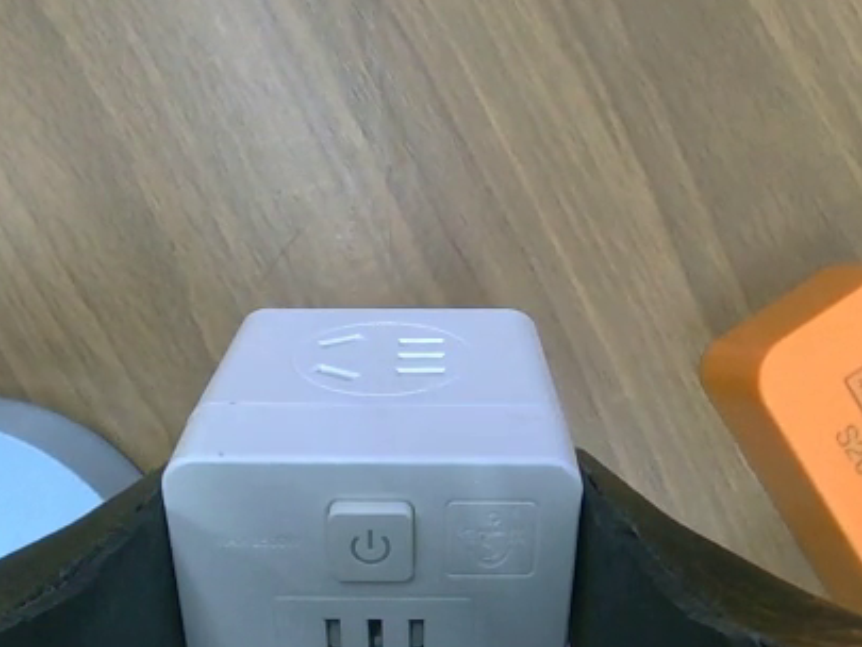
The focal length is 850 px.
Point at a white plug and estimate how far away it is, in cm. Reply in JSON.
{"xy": [375, 482], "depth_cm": 11.5}
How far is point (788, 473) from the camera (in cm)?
18.6
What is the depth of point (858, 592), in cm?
19.0
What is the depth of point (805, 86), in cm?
20.4
